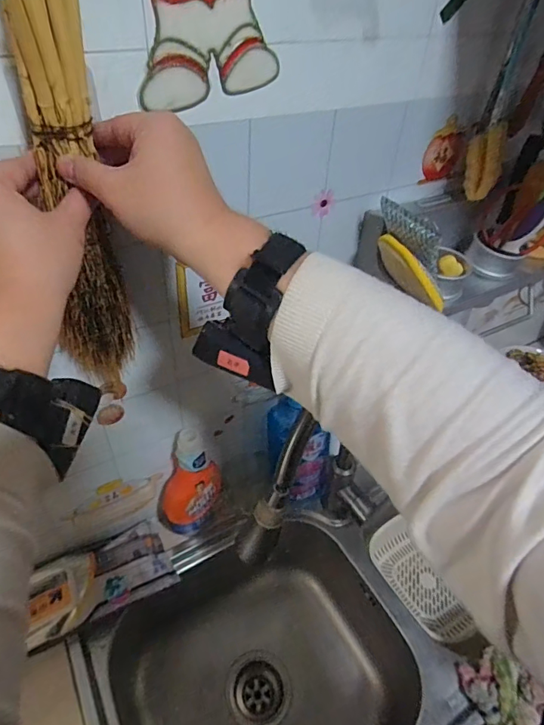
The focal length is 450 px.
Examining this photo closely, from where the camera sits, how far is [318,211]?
0.519 meters

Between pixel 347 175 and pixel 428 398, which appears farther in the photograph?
pixel 347 175

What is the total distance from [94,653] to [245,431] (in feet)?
1.213

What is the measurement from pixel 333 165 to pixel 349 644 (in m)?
0.764

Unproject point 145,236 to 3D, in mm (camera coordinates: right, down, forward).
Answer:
(-82, -82, 289)

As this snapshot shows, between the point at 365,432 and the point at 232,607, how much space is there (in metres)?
0.703

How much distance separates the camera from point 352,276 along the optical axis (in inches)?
10.86

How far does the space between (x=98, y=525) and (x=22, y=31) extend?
60.1 centimetres

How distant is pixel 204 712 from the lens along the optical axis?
2.384ft

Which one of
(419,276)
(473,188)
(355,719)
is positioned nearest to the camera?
(419,276)

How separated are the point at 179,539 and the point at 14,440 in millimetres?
564

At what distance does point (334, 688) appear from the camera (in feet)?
2.476

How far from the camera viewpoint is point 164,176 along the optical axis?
0.921ft

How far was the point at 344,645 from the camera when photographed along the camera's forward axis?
786mm

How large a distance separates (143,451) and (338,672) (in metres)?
0.513

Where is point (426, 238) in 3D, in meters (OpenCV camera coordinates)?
(0.164, -0.131, 0.478)

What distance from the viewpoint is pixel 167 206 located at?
281mm

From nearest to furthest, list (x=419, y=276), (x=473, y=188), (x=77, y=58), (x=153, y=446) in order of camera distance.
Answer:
(x=77, y=58) < (x=419, y=276) < (x=473, y=188) < (x=153, y=446)

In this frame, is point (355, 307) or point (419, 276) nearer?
point (355, 307)

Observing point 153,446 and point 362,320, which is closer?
point 362,320

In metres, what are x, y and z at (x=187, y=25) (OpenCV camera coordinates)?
(-0.064, -0.255, 0.335)

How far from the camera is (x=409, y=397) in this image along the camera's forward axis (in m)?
0.253

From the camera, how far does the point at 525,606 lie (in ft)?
0.759
